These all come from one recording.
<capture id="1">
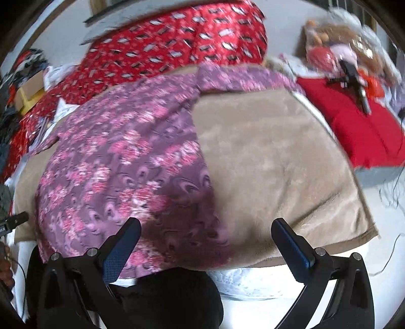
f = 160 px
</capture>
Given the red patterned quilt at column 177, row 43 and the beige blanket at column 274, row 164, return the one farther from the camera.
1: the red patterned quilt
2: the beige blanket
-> 1
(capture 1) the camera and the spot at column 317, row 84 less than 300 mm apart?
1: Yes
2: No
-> 2
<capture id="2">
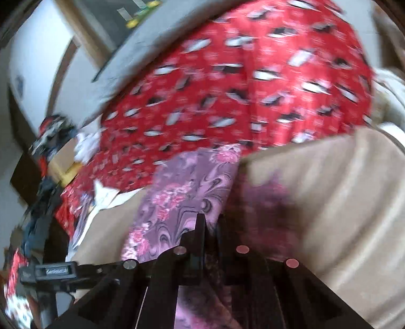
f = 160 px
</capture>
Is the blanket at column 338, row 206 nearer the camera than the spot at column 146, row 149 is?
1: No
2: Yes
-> 2
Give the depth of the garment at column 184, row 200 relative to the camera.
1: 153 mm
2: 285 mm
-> 1
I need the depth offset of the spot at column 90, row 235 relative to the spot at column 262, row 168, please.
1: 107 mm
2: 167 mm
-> 2
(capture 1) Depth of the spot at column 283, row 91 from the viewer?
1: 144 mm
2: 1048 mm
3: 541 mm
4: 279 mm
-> 4
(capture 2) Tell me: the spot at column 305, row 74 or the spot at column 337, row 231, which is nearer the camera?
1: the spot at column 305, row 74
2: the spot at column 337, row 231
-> 2
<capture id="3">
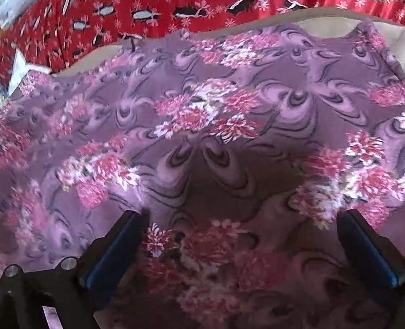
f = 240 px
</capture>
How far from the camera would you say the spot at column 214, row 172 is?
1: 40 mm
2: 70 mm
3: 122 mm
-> 3
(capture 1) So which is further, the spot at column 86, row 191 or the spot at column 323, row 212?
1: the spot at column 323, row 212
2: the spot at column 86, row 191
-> 2
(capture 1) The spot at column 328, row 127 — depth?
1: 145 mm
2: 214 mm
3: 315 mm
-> 2
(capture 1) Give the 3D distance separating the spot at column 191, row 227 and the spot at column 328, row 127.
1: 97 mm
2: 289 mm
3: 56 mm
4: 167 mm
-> 2
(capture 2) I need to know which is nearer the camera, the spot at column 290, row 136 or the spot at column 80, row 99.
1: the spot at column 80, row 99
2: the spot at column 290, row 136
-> 2
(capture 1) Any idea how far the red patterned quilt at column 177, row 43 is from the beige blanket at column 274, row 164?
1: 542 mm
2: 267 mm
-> 1
